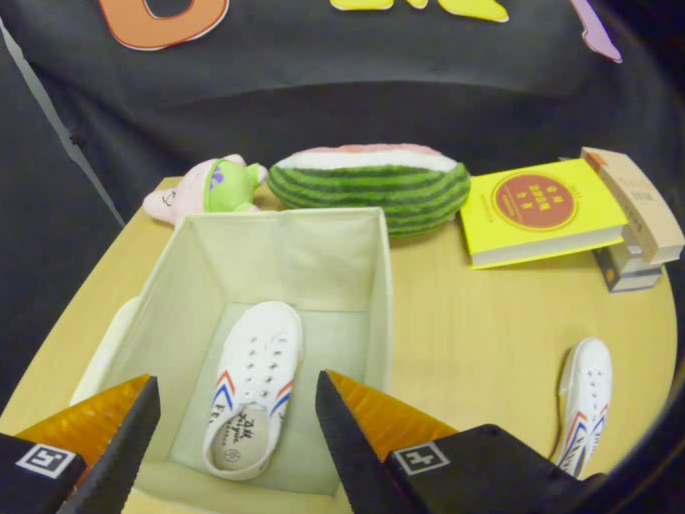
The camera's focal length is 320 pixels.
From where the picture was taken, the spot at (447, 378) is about 12.9 inches away.
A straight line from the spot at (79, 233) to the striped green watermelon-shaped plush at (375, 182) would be 33.1 inches long.
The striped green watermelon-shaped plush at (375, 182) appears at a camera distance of 15.4 inches.
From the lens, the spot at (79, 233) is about 27.3 inches away.
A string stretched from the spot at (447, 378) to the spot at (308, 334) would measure 6.9 inches.
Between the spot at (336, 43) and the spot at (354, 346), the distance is 22.2 inches.
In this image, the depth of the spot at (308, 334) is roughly 14.1 inches.
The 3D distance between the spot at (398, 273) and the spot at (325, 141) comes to 14.4 inches.
